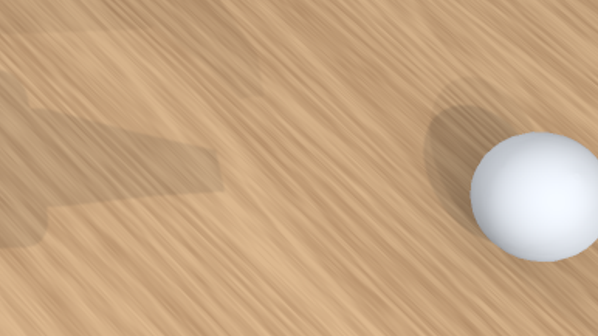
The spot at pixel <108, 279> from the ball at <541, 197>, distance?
0.133 m
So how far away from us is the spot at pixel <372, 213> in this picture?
0.239 m
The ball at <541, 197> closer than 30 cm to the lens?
Yes
